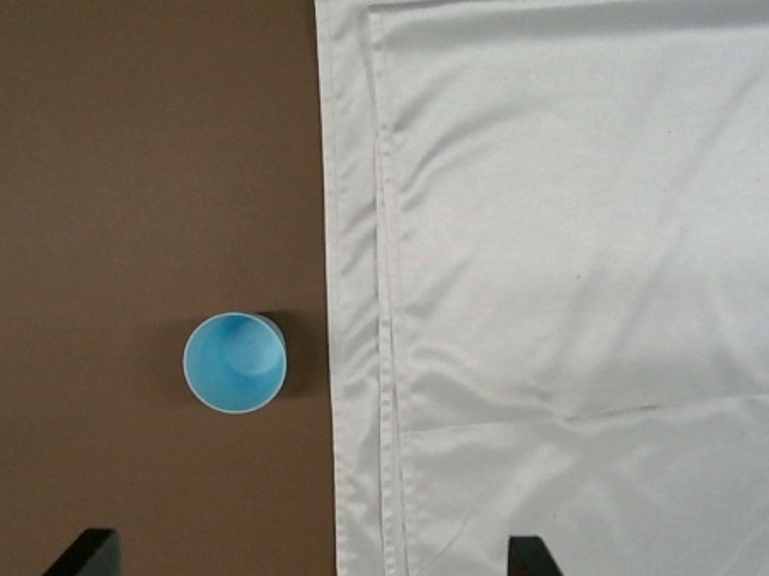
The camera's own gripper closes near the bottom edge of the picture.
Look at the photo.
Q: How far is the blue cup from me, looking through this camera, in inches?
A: 22.5
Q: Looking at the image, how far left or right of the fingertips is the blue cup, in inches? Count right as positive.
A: -3.7
